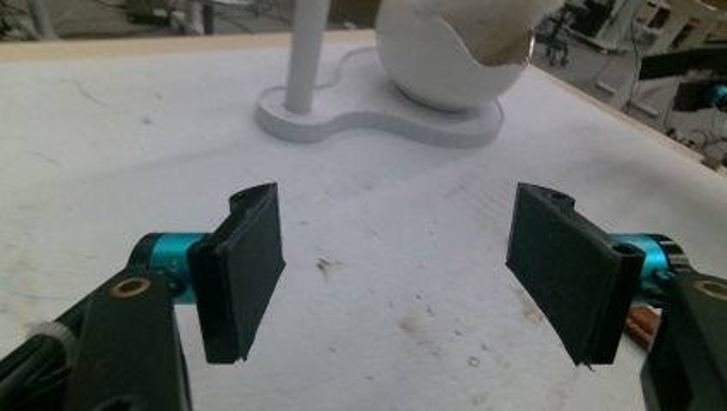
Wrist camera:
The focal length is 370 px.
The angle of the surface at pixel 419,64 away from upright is 16 degrees.
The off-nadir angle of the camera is 50 degrees.
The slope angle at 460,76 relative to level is 71 degrees.
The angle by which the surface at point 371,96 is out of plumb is 89 degrees.
